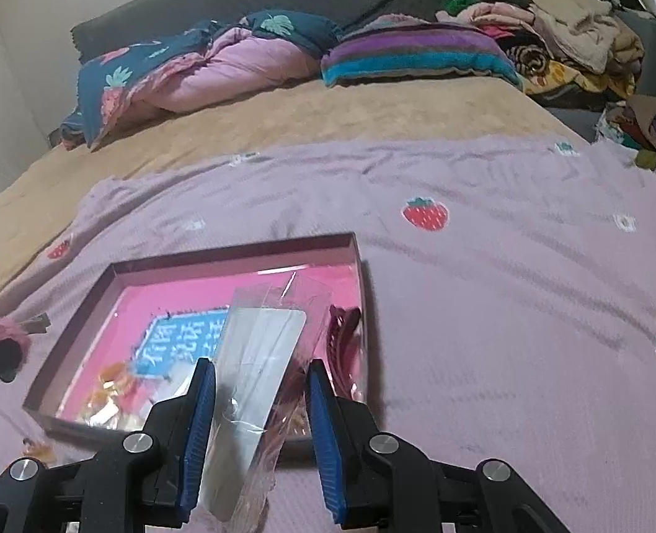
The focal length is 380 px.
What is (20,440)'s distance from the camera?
0.823 feet

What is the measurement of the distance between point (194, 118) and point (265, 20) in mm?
435

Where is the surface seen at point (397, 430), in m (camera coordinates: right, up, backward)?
(0.053, -0.115, -0.252)

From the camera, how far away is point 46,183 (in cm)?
99.2

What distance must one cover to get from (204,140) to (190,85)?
405mm

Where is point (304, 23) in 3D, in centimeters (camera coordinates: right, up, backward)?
(-4.6, 82.8, -111.1)

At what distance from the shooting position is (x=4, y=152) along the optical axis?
1.819 meters

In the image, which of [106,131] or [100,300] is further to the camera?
[106,131]

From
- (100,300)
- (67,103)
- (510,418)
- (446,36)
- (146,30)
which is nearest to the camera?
(510,418)

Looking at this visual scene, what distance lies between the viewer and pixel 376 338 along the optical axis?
0.322 m

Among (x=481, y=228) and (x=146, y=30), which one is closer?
(x=481, y=228)

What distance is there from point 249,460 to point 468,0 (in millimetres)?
1828

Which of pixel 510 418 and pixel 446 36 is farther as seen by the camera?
pixel 446 36

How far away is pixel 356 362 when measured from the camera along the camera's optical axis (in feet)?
0.978

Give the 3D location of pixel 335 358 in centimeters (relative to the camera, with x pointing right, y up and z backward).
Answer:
(0.7, -6.8, -28.0)

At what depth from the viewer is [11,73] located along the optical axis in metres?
1.788

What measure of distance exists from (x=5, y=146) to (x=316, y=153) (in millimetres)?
2549

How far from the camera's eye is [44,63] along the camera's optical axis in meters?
1.830

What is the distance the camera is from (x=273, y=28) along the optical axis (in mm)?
1103

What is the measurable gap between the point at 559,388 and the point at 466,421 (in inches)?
3.36

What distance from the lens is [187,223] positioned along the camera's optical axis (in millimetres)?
520

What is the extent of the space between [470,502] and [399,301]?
0.287 meters

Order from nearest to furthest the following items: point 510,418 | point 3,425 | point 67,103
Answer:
1. point 510,418
2. point 3,425
3. point 67,103
